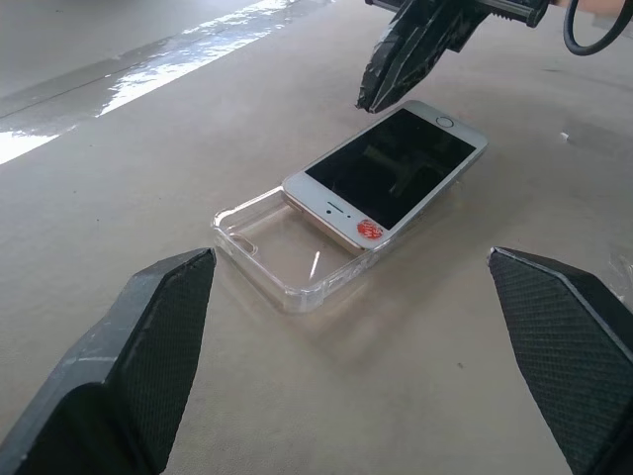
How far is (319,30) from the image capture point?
367 mm

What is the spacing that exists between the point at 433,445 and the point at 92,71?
30.8 centimetres

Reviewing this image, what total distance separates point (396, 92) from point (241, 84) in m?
0.116

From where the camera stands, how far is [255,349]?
0.458 feet

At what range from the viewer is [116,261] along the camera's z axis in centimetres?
16.0

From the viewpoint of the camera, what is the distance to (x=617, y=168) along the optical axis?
0.242 m

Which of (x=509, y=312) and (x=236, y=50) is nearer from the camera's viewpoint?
(x=509, y=312)

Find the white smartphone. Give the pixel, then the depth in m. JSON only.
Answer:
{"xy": [393, 170], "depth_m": 0.196}

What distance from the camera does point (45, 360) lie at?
5.03 inches

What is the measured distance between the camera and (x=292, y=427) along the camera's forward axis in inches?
4.80

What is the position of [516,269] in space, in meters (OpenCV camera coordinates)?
(0.047, 0.007, 0.091)

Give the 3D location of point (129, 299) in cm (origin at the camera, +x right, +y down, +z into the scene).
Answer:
(-3.4, 1.1, 7.0)

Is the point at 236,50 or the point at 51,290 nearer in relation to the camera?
the point at 51,290

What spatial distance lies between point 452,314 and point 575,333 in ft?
0.293

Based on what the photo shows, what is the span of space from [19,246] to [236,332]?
0.330ft

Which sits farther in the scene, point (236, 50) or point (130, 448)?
point (236, 50)

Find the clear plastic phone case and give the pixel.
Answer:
(280, 252)

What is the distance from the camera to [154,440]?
0.066m

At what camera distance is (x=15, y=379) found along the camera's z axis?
0.122 m
